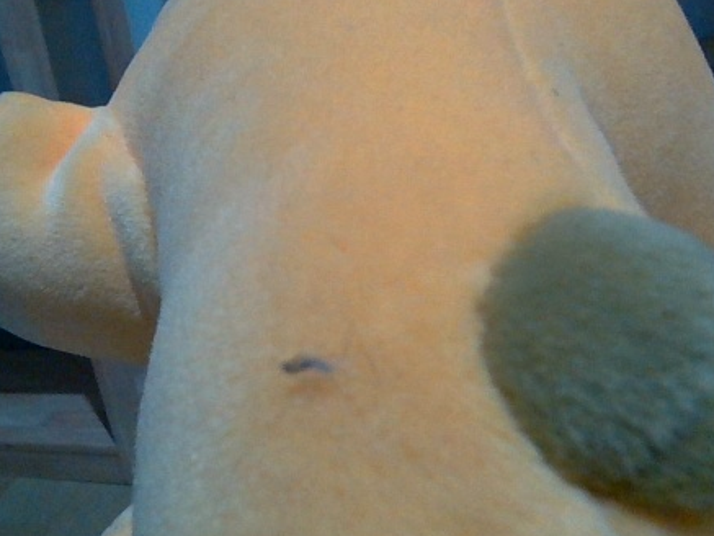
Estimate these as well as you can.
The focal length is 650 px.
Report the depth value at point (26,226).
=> approx. 99 millimeters
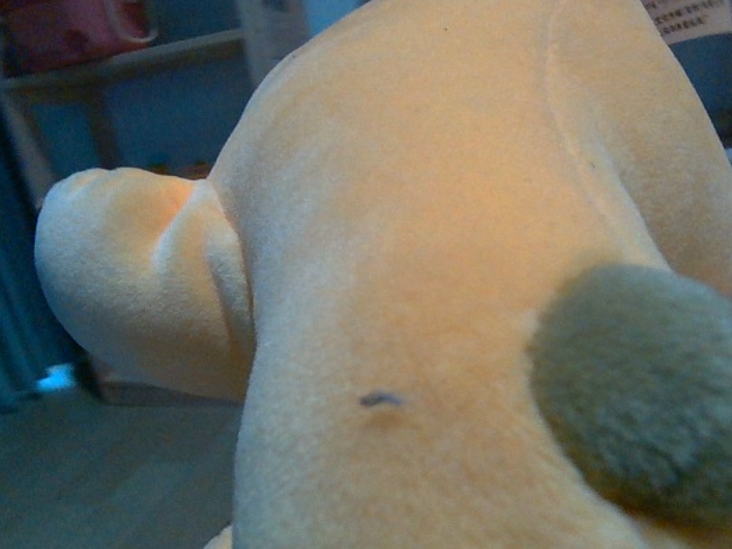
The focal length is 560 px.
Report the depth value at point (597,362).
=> approx. 80 millimeters
